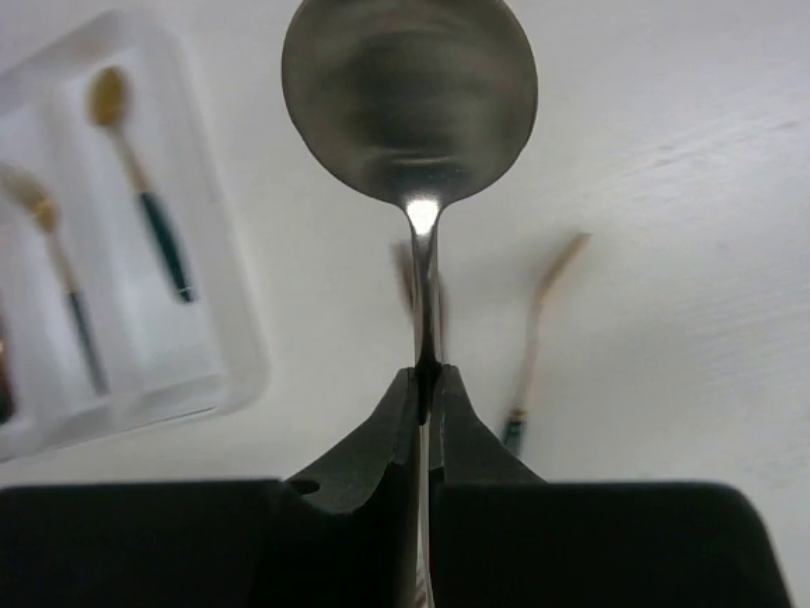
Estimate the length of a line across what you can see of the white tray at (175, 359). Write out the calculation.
Actual span ≈ 28.3 cm
Opposite edges: (55, 44), (135, 425)
Span in pixels = √((135 − 55)² + (425 − 44)²) = 389 px
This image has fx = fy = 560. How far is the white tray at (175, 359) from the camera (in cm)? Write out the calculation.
Distance from the camera = focal length × actual span / span in pixels = 560 × 28.3 / 389 = 40.7 cm
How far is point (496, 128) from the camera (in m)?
0.12
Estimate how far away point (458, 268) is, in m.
0.33
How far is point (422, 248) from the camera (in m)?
0.13
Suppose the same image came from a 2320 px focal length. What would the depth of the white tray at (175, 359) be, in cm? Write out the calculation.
Distance from the camera = focal length × actual span / span in pixels = 2320 × 28.3 / 389 = 168.8 cm
